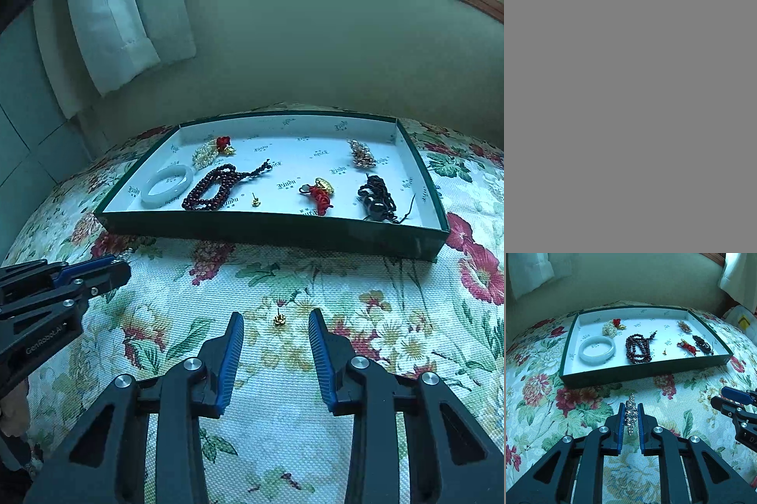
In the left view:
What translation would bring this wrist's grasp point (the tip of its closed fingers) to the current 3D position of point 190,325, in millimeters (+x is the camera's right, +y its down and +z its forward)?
(-58, 10, 31)

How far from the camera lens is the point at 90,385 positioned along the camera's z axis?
0.453ft

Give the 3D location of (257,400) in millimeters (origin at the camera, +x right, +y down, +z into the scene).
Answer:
(1, 86, 118)

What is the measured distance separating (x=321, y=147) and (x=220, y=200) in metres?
0.149

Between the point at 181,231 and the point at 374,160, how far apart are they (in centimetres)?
22.2

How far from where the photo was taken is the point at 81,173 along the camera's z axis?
473 millimetres

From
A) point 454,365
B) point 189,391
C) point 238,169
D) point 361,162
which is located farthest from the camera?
point 238,169

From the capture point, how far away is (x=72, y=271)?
13.6 cm

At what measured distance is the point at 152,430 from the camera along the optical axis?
111mm

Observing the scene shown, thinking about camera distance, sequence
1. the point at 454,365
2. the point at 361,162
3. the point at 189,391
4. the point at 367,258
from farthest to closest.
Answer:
the point at 361,162 → the point at 367,258 → the point at 454,365 → the point at 189,391

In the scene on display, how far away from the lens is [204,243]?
0.204 m

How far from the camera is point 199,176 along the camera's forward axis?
0.898ft

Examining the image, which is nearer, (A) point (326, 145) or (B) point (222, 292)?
(B) point (222, 292)

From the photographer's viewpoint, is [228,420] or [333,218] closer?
[228,420]

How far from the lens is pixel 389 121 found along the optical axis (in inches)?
9.46

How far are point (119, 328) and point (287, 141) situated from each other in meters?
0.287

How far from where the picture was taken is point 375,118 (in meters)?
0.247

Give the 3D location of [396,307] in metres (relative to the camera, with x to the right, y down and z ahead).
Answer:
(0.095, 0.037, 0.134)

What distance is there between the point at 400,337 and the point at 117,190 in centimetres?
31.6

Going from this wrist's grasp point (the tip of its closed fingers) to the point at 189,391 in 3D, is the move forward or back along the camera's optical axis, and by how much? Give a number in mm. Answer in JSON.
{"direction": "back", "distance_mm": 65}

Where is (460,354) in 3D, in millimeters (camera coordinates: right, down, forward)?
(134, 67, 99)

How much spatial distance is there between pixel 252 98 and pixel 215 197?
0.400 meters

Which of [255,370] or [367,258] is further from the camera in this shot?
[367,258]

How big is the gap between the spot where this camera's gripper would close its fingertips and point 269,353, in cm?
2.3

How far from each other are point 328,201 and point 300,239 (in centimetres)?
4.5

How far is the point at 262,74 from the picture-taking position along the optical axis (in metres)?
0.426

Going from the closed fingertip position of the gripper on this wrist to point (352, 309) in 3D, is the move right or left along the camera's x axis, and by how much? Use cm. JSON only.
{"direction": "right", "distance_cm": 5.0}
